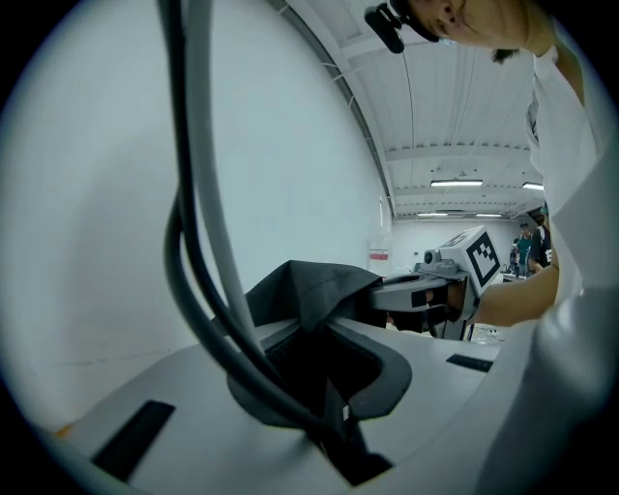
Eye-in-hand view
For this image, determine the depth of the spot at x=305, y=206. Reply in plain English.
The distance from the camera to the spot at x=305, y=206 is 57.5 centimeters.
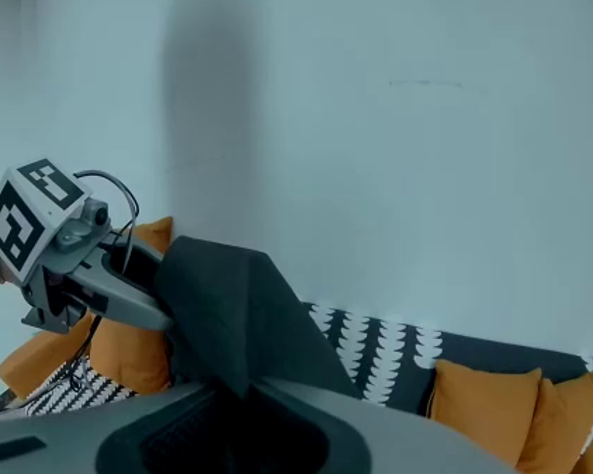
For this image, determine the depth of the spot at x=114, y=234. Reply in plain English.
The distance from the camera to the spot at x=114, y=234 is 17.5 centimeters.
